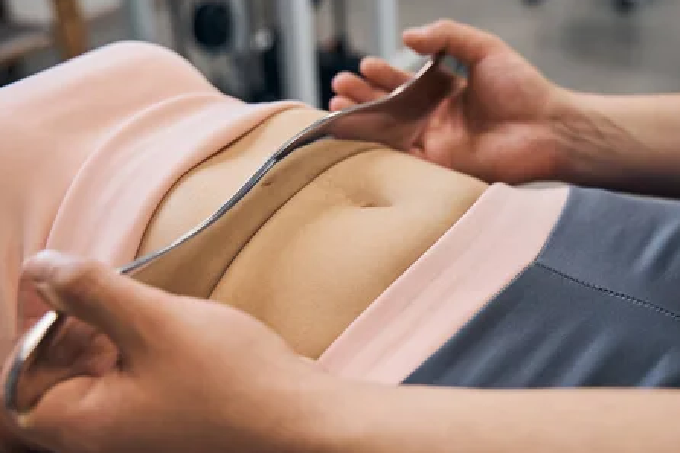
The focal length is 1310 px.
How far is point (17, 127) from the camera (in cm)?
73.2
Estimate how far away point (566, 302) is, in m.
0.653
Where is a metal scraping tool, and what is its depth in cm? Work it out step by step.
Location: (342, 125)
Opposite edges: (3, 382), (449, 70)
Size in pixels = √((449 − 3)² + (382 − 70)²) = 544 px
Real size ≈ 34.0 cm
Depth = focal length × real size / size in pixels = 1310 × 34.0 / 544 = 81.9 cm
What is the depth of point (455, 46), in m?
0.891
